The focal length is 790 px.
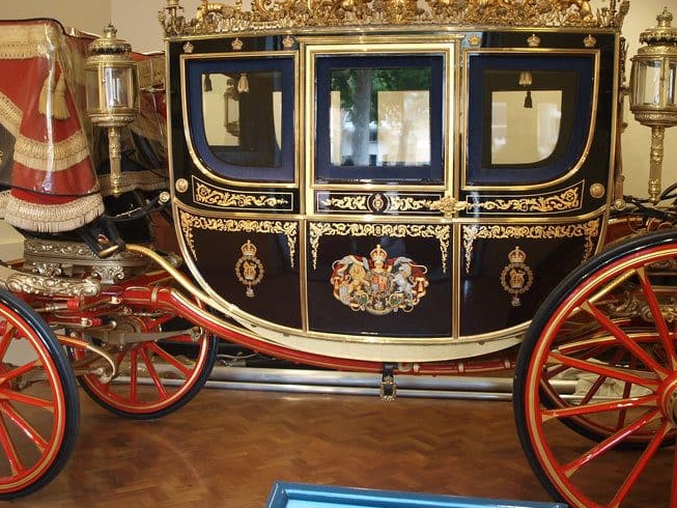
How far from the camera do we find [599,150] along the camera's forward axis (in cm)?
255

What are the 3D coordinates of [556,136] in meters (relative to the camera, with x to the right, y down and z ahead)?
(0.72, -0.39, 2.57)

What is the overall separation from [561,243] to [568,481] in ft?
2.46

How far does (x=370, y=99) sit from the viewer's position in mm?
2620

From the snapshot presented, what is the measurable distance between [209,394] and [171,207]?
1.62 meters

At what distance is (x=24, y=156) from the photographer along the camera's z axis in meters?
2.77

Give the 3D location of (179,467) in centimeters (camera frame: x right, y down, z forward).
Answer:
(-64, 86, 329)

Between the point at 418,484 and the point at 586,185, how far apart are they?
1.32 meters

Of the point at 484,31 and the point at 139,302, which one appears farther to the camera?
the point at 139,302

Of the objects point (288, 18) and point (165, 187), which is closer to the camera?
point (288, 18)

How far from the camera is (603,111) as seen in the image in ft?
8.31

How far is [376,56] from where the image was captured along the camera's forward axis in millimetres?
2586

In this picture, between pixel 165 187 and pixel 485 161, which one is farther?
pixel 165 187

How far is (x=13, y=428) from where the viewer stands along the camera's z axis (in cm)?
374

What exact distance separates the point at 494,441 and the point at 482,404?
562 millimetres

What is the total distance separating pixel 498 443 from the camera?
349 centimetres

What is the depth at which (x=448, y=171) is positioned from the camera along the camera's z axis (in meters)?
2.57

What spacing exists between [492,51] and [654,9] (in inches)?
119

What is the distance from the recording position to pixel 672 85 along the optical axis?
98.4 inches

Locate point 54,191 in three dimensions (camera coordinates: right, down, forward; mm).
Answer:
(-975, -218, 2753)

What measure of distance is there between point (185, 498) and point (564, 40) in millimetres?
2113
